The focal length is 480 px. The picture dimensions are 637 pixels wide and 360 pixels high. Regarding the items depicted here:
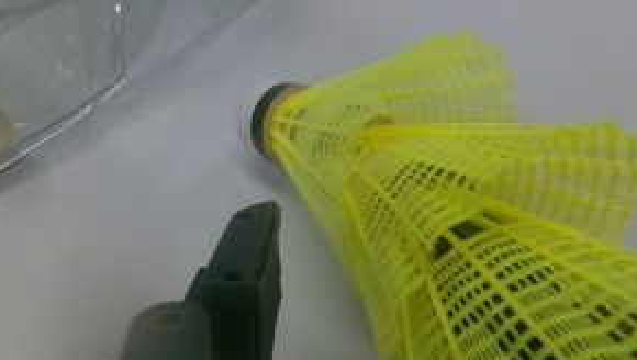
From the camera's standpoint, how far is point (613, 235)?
12.0 centimetres

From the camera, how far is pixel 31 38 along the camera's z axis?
249 millimetres

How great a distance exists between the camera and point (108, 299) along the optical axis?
0.140 metres

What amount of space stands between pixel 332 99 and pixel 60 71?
164mm

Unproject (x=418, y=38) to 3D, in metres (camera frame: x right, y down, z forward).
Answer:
(0.040, -0.056, 0.193)

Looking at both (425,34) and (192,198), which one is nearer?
(192,198)

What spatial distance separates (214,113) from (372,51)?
67 mm

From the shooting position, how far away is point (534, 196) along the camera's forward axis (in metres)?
0.111

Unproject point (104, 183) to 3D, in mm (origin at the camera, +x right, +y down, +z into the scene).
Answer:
(-78, 1, 173)

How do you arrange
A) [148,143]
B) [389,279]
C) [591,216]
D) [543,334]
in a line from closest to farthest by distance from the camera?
1. [543,334]
2. [389,279]
3. [591,216]
4. [148,143]

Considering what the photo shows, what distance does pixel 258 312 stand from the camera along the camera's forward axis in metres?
0.074

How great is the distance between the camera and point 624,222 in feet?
0.405

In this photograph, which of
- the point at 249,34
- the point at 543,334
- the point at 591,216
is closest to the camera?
the point at 543,334

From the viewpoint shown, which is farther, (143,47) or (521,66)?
(143,47)

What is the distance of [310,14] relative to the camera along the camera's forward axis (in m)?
0.219

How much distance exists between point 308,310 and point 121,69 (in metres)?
0.150

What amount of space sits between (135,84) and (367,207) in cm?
15.4

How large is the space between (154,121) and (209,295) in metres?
0.133

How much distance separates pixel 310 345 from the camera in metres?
0.121

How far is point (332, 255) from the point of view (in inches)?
5.37

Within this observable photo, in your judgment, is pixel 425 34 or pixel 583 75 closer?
pixel 583 75

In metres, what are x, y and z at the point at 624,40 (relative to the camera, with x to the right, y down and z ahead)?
(0.108, -0.049, 0.171)
